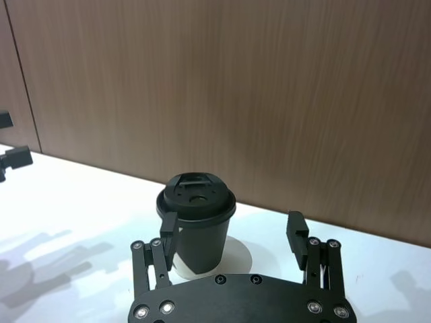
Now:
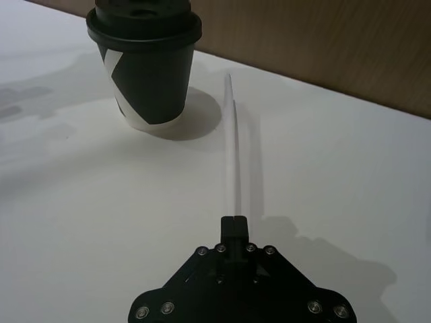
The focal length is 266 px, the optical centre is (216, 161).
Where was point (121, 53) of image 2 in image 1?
[181, 228]
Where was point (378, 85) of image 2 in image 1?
[378, 221]
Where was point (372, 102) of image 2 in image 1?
[378, 235]
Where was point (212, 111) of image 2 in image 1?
[243, 256]
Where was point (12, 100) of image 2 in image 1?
[84, 257]
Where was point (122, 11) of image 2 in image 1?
[183, 200]
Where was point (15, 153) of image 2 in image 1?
[88, 308]
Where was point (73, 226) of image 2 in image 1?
out of view
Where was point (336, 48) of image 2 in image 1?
[336, 195]
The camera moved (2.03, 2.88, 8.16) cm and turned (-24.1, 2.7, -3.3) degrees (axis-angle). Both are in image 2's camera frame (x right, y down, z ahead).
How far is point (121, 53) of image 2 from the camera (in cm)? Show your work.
Same point in image 1: (181, 228)
Lens distortion: small
With the camera's turn undone = (181, 228) rotated by (24.1, -2.7, 3.3) degrees = (168, 112)
Parallax in y = 112 − 53 = 59 px
Pixels from centre = 112 − 161 = -49 px
Depth = (focal length × move down − pixels from centre × move ahead) / parallax = (266 × 2.88 − (-49) × 8.16) / 59 = (766.08 − (-399.84)) / 59 = 1165.92 / 59 = 19.8 cm
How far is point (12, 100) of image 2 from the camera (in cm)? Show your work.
Same point in image 1: (84, 257)
Lens distortion: small
With the camera's turn undone = (84, 257) rotated by (24.1, -2.7, 3.3) degrees = (73, 134)
Parallax in x = 73 − 12 = 61 px
Pixels from centre = 73 − 216 = -143 px
Depth = (focal length × move right − pixels from centre × move ahead) / parallax = (266 × 2.03 − (-143) × 8.16) / 61 = (539.98 − (-1166.88)) / 61 = 1706.86 / 61 = 28.0 cm
